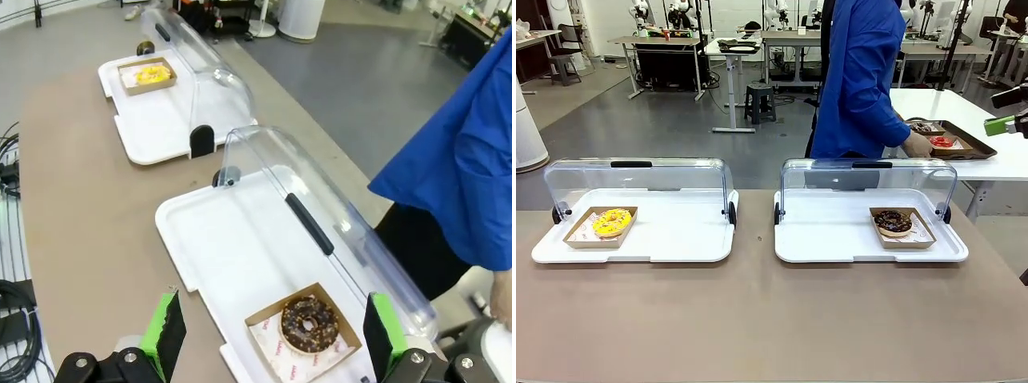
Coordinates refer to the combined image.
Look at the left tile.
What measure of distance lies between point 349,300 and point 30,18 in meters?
4.408

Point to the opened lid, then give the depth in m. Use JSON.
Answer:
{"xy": [313, 203], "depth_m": 0.432}

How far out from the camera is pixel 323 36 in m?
3.416

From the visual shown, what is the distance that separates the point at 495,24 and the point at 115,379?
16.220ft

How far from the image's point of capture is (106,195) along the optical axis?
0.620 metres

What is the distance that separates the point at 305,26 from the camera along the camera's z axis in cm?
303.7

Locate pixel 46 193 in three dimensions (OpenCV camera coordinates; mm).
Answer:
(-427, -1, 598)

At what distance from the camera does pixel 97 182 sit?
2.081ft

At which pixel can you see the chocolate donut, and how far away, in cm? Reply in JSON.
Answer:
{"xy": [308, 323], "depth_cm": 48.3}

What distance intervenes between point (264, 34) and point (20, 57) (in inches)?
92.93

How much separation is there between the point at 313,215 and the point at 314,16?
3.154 metres

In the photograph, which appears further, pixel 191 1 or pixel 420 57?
pixel 420 57

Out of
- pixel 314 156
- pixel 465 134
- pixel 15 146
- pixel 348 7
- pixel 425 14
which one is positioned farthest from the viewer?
pixel 425 14

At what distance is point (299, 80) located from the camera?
271.1 centimetres

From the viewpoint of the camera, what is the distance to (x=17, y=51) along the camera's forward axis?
2510 mm

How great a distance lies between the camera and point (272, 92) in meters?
2.502

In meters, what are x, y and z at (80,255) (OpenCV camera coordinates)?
(-0.308, 0.109, 0.530)

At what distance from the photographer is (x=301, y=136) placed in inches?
87.31

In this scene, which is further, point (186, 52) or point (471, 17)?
point (471, 17)
